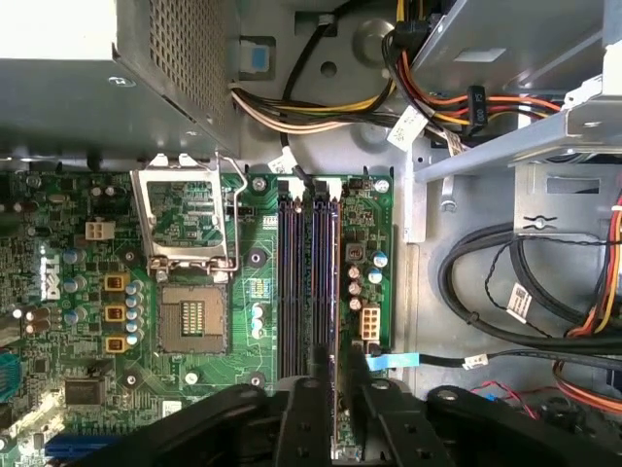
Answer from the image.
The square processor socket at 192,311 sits 22.9 cm from the camera.
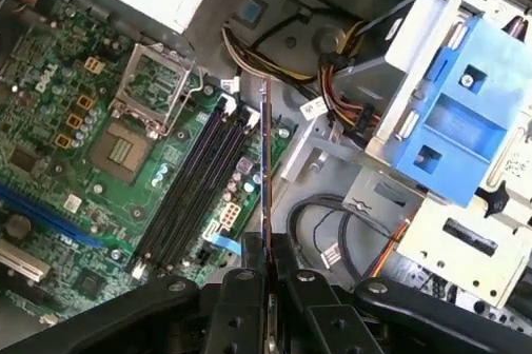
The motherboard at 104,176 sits 34.8 cm from the camera.
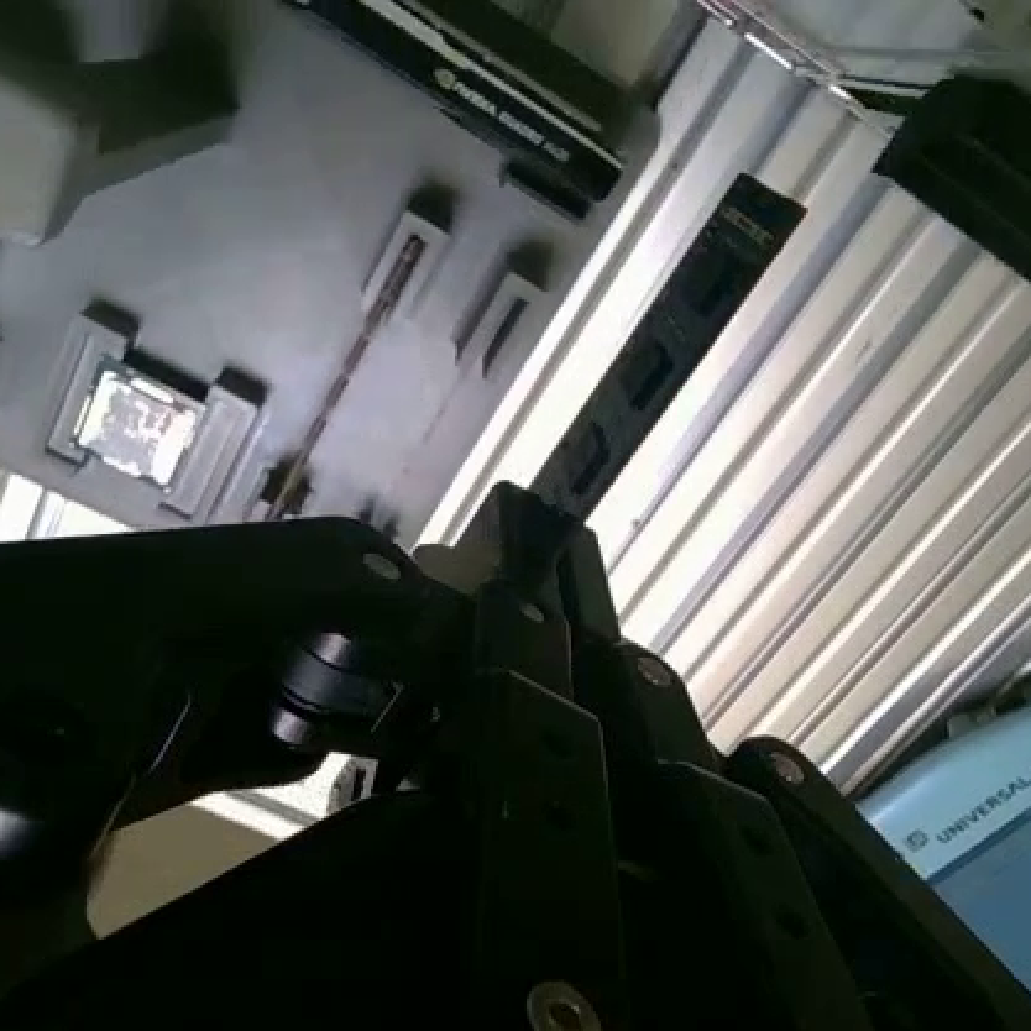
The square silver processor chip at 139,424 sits 33.1 cm from the camera.
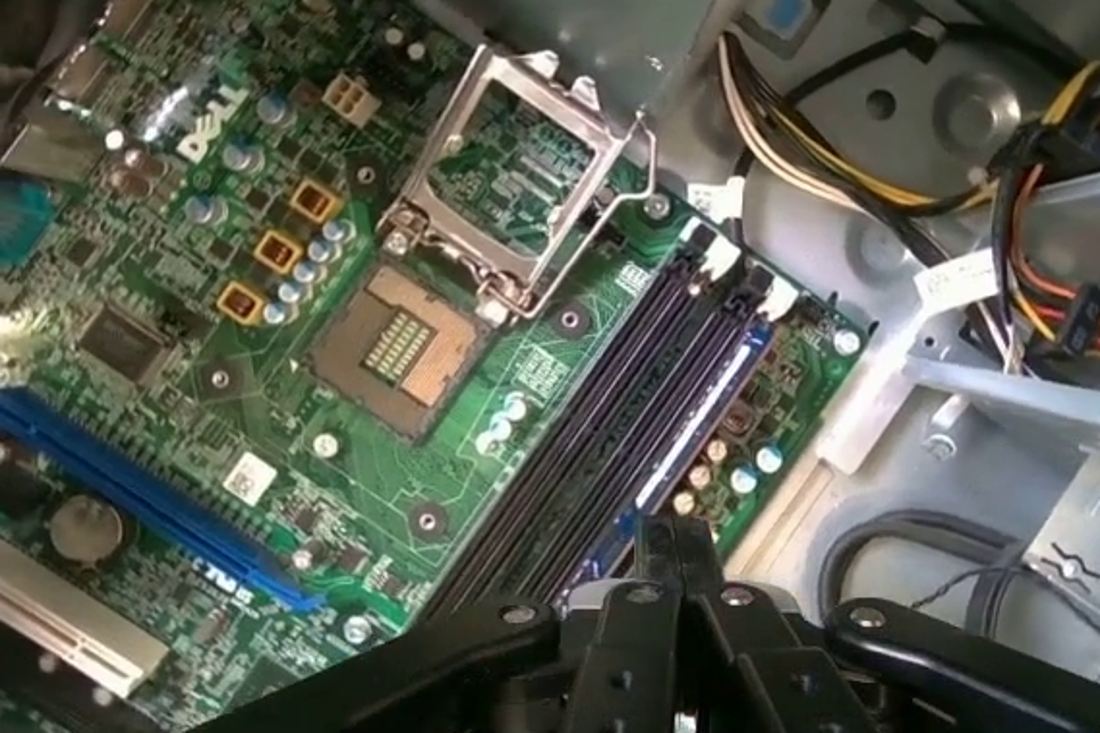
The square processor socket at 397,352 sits 23.0 cm from the camera.
